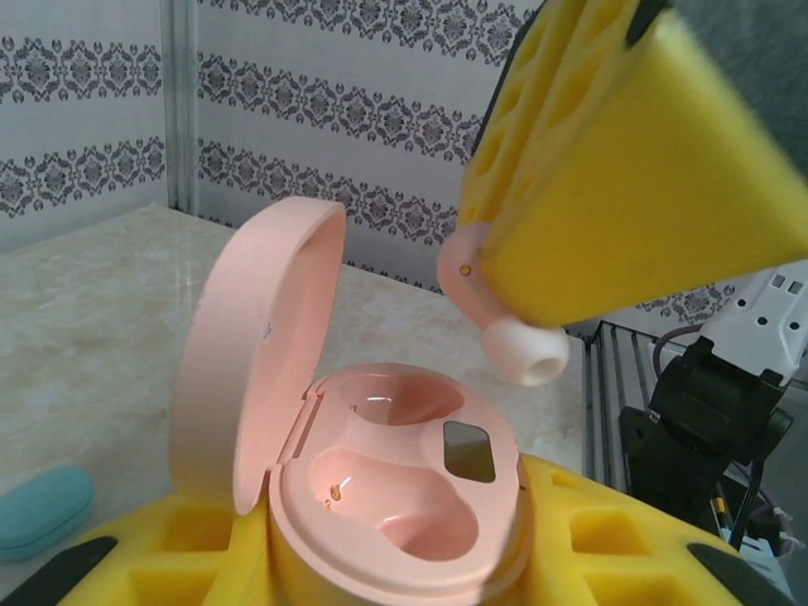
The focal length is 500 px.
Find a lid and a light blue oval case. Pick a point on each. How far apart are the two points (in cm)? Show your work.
Lid: at (259, 327), depth ≈ 5.2 cm
Light blue oval case: at (46, 508), depth ≈ 30.7 cm
Offset in the image plane ≈ 23.8 cm
Depth offset = 30.7 - 5.2 = 25.5 cm
Total distance = sqrt(offset in the image plane^2 + depth offset^2) = sqrt(23.8^2 + 25.5^2) = 34.9 cm
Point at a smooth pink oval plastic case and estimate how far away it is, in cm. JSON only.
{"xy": [461, 537], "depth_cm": 6.9}
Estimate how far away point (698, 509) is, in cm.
42.5
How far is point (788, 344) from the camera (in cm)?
34.5
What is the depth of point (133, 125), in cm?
74.8
